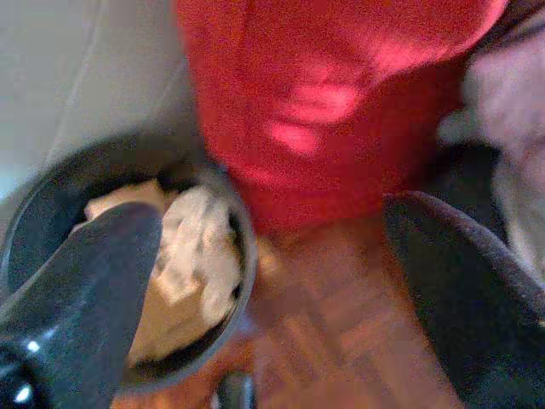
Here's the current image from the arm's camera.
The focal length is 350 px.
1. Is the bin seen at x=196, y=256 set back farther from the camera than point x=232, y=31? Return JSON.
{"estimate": true}
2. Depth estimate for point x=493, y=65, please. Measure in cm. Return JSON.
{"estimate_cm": 31}
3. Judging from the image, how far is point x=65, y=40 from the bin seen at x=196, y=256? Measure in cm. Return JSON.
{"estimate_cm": 35}
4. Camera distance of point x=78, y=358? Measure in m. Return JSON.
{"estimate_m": 0.06}
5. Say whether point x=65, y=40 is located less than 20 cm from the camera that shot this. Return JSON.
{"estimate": false}
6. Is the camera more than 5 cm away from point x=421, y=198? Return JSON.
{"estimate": true}
